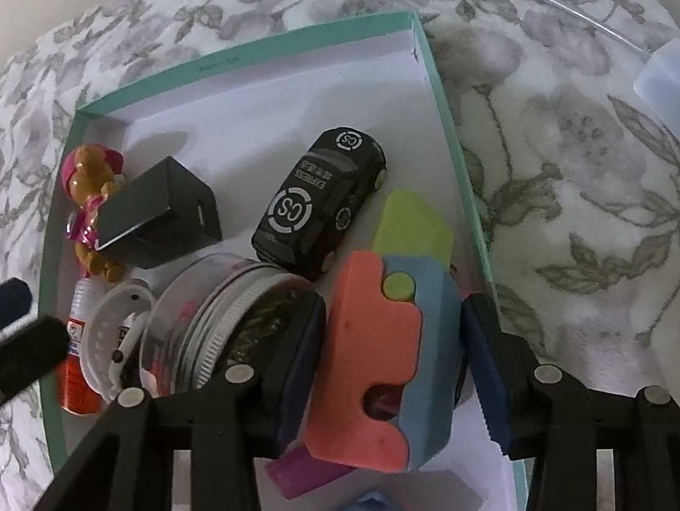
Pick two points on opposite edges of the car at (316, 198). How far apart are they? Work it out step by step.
Physical size ≈ 3.4 cm
Endpoints: (285, 178), (352, 222)
Size in pixels = √((352 − 285)² + (222 − 178)²) = 80 px
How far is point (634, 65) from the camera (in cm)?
20.1
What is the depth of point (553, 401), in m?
0.07
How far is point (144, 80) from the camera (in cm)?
18.9
